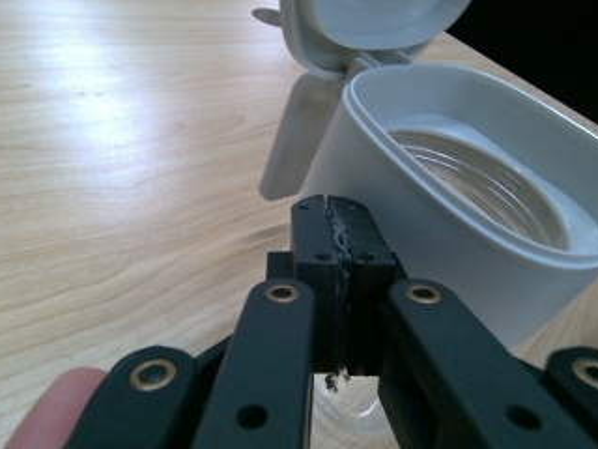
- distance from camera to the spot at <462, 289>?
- around 0.090 metres
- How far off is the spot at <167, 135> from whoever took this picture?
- around 0.239 metres
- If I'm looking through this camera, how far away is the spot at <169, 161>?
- around 0.223 metres
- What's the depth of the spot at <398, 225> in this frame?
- around 0.096 metres
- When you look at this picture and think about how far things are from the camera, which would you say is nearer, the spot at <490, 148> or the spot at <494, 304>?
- the spot at <494, 304>
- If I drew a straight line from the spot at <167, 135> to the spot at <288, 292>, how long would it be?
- around 0.192 metres
